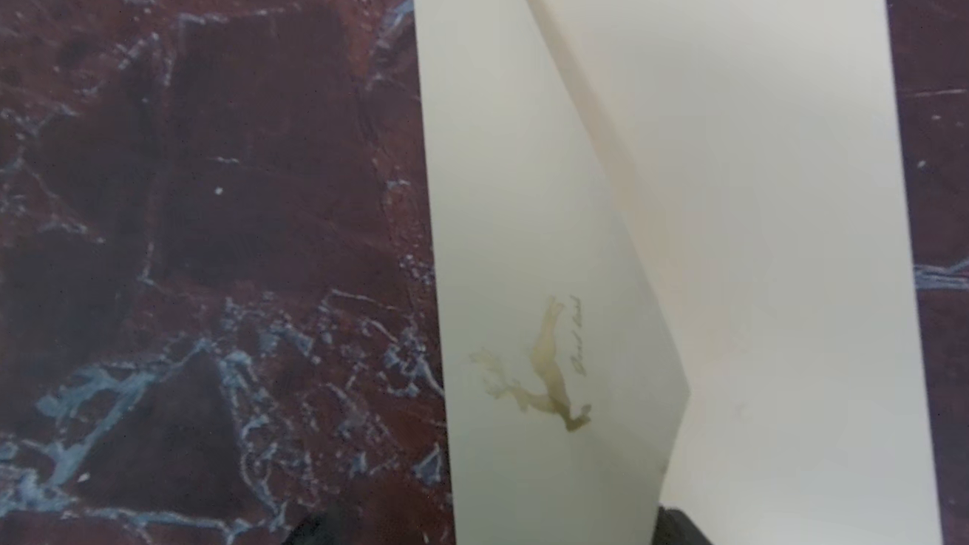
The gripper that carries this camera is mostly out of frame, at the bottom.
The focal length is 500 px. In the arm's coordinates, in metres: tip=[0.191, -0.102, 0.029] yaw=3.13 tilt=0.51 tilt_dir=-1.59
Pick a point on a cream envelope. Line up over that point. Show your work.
Cream envelope: at (653, 16)
Where the gripper would land: (491, 484)
Offset right in the picture ≈ 0.039 m
Offset up in the picture ≈ 0.102 m
Picture right, in the arm's axes = (cos(yaw), sin(yaw)) = (cos(3.13), sin(3.13)) = (-1.000, 0.012)
Picture up, in the arm's axes = (-sin(yaw), cos(yaw)) = (-0.012, -1.000)
Move = offset right · picture right + offset up · picture up = 0.039 · (-1.000, 0.012) + 0.102 · (-0.012, -1.000) = (-0.040, -0.102) m
Target = tip + move = (0.191, -0.102) + (-0.040, -0.102) = (0.151, -0.204) m
Distance to move = √((-0.040)² + (-0.102)²) = 0.110 m
Lined up already (within 0.02 m)? 0.110 ≥ 0.02, so no
